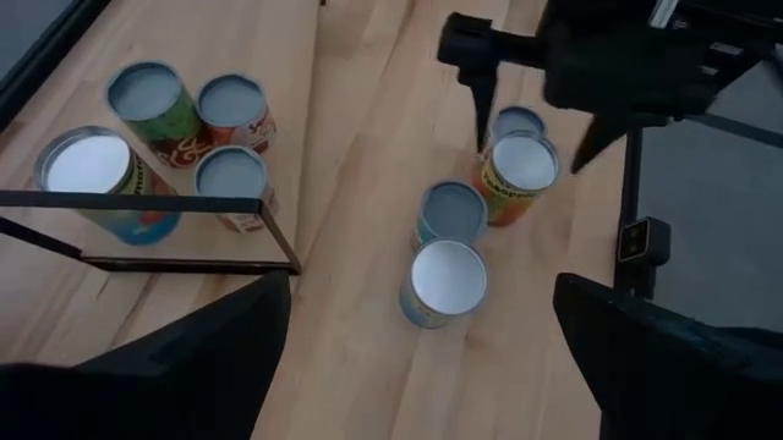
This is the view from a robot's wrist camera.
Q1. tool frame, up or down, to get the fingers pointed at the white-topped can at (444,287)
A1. down

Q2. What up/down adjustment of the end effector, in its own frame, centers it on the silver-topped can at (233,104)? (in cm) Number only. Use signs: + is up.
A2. 3.4

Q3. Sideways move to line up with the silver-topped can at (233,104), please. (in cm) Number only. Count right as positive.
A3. -16.5

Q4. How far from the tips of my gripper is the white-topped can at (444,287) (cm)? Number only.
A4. 23.0

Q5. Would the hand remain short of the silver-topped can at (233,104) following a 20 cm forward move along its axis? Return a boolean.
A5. true

